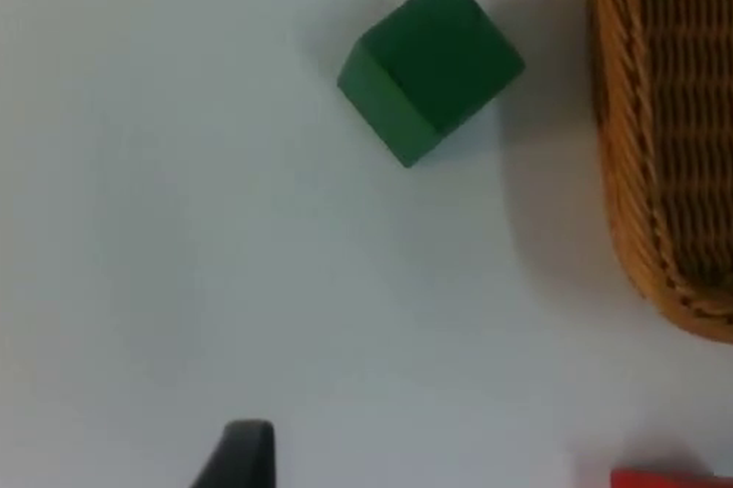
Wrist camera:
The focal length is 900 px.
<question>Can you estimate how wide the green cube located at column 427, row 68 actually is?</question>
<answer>The green cube located at column 427, row 68: about 6.5 centimeters.</answer>
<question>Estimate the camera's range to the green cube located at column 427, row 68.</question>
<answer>The depth is 34.8 centimeters.</answer>
